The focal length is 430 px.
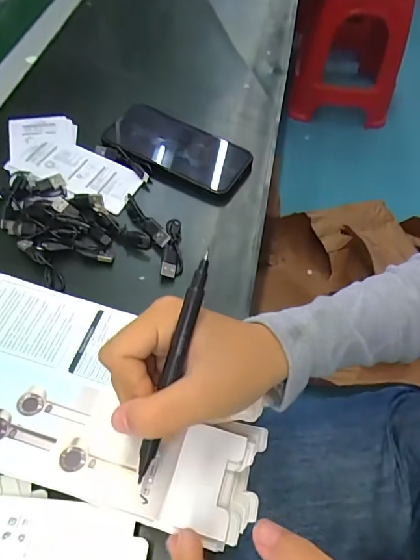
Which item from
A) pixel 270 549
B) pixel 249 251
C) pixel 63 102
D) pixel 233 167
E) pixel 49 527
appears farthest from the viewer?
pixel 63 102

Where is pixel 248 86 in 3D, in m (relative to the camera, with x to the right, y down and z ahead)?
(0.047, -0.238, 0.523)

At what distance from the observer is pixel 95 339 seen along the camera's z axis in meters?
0.289

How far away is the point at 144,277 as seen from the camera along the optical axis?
36.5 centimetres

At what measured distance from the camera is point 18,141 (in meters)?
0.438

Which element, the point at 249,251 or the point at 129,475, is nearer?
the point at 129,475

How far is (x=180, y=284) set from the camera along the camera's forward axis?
366 mm

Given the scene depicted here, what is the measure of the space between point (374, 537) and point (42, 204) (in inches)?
16.01

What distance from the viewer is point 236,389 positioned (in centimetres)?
22.6

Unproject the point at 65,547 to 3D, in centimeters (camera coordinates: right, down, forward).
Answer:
(-8.0, 14.8, 23.5)

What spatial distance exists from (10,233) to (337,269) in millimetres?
960

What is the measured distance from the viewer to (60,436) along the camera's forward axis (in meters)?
0.250

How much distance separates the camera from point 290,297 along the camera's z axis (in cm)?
122.2

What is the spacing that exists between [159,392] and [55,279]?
187 mm

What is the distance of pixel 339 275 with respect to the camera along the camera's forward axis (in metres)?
1.172

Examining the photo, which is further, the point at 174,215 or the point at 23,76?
the point at 23,76

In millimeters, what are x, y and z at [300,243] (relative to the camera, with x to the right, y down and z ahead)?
(262, -107, 1240)

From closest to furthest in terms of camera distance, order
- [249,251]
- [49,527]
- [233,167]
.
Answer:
[49,527]
[249,251]
[233,167]

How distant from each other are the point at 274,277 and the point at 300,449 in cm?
90.5

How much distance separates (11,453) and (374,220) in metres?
1.143

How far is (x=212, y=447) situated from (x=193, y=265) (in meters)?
0.164

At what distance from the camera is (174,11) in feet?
2.164

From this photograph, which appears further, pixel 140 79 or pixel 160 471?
pixel 140 79
